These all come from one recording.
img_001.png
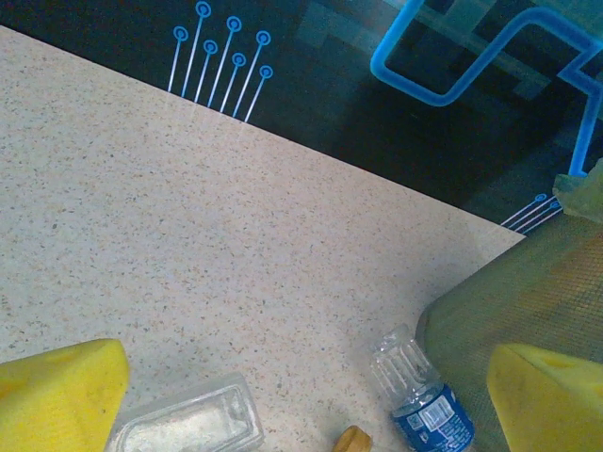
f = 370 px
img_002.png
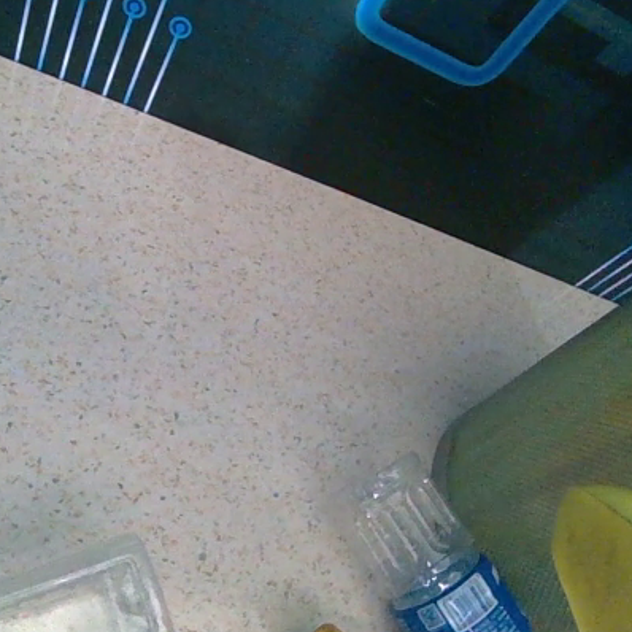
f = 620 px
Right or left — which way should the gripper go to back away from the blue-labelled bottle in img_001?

left

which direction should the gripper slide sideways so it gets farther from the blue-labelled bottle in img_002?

left

